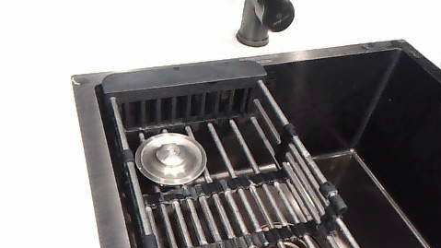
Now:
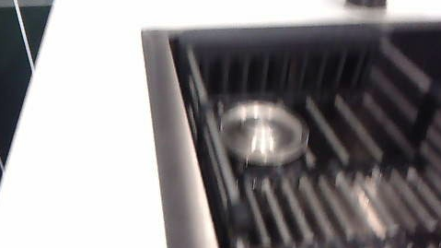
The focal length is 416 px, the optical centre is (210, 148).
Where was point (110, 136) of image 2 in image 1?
[59, 191]
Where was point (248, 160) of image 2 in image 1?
[162, 182]
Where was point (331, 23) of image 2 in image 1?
[223, 66]
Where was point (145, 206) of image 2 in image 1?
[89, 246]
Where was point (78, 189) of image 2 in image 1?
[42, 237]
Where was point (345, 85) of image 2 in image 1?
[237, 109]
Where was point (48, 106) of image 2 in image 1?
[7, 167]
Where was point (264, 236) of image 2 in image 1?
[173, 243]
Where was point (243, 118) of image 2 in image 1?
[158, 148]
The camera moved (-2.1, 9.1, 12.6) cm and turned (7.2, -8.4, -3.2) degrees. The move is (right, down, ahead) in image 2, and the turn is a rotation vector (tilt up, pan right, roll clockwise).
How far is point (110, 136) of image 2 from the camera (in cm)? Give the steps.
Match in image 1: (59, 191)
Lens distortion: small
With the camera's turn undone = (59, 191) rotated by (-7.2, 8.4, 3.2) degrees = (119, 235)
Parallax in y = 235 − 136 = 99 px
Pixels from centre = 235 − 148 = 87 px
Depth = (focal length × move down − pixels from centre × move ahead) / parallax = (416 × 9.1 − 87 × 12.6) / 99 = (3785.6 − 1096.2) / 99 = 2689.4 / 99 = 27.2 cm
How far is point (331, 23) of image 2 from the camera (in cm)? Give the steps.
Match in image 1: (223, 66)
Lens distortion: small
With the camera's turn undone = (223, 66) rotated by (-7.2, 8.4, 3.2) degrees = (287, 121)
Parallax in y = 121 − 23 = 98 px
Pixels from centre = 121 − 148 = -27 px
Depth = (focal length × move down − pixels from centre × move ahead) / parallax = (416 × 9.1 − (-27) × 12.6) / 98 = (3785.6 − (-340.2)) / 98 = 4125.8 / 98 = 42.1 cm
